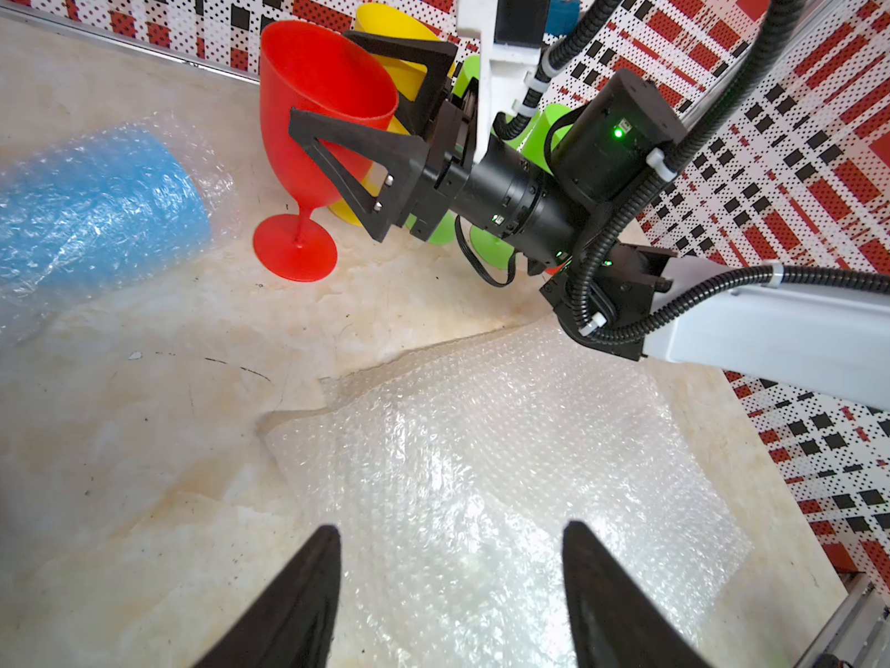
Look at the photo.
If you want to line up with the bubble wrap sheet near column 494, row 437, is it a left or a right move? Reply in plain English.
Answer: To reach the bubble wrap sheet near column 494, row 437, the hand has to go right.
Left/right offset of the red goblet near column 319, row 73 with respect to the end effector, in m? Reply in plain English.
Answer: Seen from the wrist camera, the red goblet near column 319, row 73 is offset from the fingertips by 0.092 metres to the left.
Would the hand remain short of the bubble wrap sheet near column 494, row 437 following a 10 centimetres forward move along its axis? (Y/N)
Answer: Y.
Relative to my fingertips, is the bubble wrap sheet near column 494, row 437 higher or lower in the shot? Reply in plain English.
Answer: In the shot, the bubble wrap sheet near column 494, row 437 appears higher than the fingertips.
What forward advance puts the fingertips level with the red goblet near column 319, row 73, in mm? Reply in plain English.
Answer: Along where the gripper points, the separation between its tips and the red goblet near column 319, row 73 is 251 millimetres.
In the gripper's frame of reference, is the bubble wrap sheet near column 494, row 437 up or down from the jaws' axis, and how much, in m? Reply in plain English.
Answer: For the arm to point straight at the bubble wrap sheet near column 494, row 437, its up/down shift in the tool frame is 0.155 metres down.
